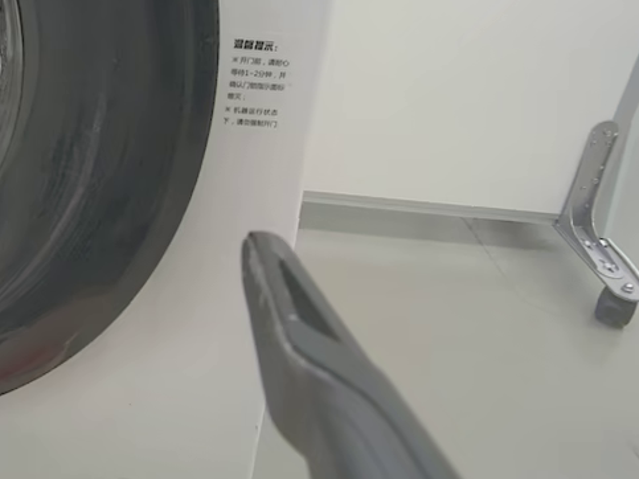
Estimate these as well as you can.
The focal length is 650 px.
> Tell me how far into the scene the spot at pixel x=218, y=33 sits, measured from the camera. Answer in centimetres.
About 32.5cm from the camera.
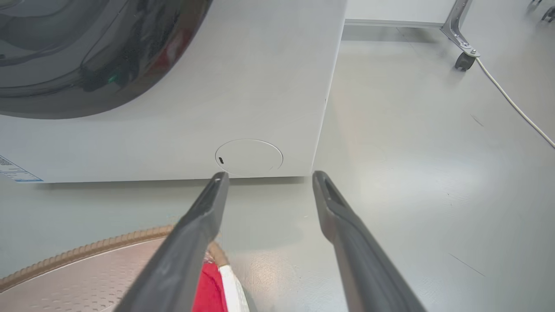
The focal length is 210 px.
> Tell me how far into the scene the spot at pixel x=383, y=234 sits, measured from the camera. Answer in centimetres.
About 39.0cm from the camera.
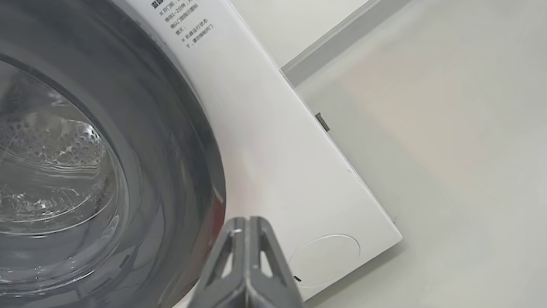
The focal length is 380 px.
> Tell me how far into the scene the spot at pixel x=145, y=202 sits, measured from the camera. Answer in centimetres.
About 42.1cm from the camera.
